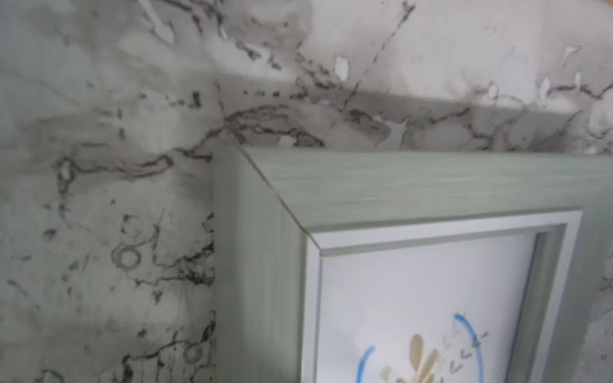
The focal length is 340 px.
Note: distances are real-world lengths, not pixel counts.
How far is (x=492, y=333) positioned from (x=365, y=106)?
0.092 meters

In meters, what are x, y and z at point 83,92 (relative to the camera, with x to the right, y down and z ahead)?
(-0.044, -0.018, 0.064)

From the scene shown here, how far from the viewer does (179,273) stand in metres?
0.076

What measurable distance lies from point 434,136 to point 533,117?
44 millimetres

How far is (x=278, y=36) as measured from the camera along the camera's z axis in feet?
0.271

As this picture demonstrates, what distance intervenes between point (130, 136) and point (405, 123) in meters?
0.073

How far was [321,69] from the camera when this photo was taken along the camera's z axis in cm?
8.9

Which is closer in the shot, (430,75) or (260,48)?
(260,48)

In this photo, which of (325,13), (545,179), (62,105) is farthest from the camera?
(545,179)

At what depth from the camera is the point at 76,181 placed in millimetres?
65

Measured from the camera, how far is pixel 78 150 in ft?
0.211

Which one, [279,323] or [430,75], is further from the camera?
[430,75]

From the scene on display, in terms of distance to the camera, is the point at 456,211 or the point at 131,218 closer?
the point at 131,218

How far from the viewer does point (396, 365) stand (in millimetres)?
109

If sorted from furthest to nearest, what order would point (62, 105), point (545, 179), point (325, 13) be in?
point (545, 179) > point (325, 13) > point (62, 105)

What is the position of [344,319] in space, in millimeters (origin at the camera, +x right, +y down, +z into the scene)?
(10, 34, 95)

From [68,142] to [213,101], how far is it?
0.031m

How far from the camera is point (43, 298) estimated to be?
6.3 cm

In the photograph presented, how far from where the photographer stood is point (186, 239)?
0.076 m

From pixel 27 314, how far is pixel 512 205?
12.4cm

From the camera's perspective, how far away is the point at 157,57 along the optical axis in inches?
2.75

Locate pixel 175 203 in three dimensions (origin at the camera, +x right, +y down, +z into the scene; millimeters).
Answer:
(-30, 3, 74)

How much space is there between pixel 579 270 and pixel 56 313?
0.160 metres
